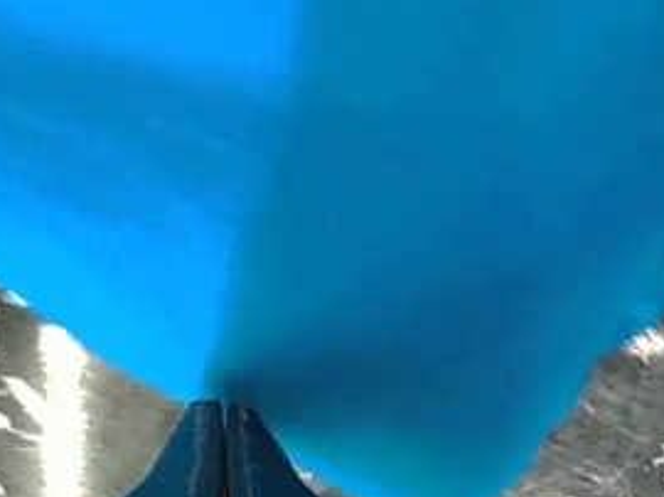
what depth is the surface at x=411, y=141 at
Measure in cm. 13.0
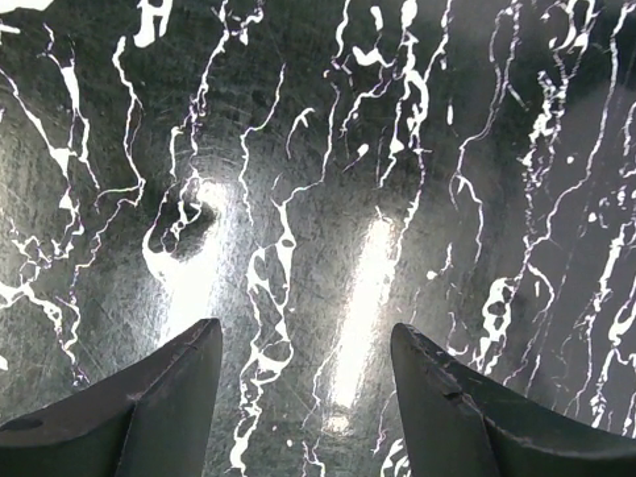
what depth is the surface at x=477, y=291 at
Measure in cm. 33.4
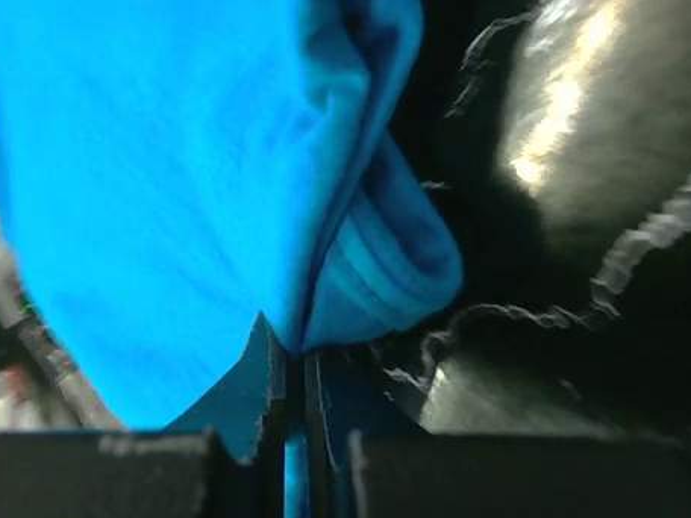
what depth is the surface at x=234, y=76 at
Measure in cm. 11.4
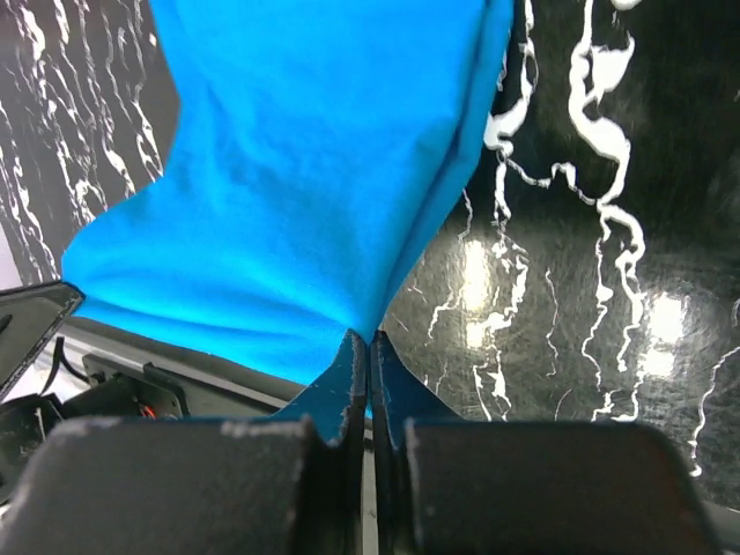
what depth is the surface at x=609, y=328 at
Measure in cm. 21.5
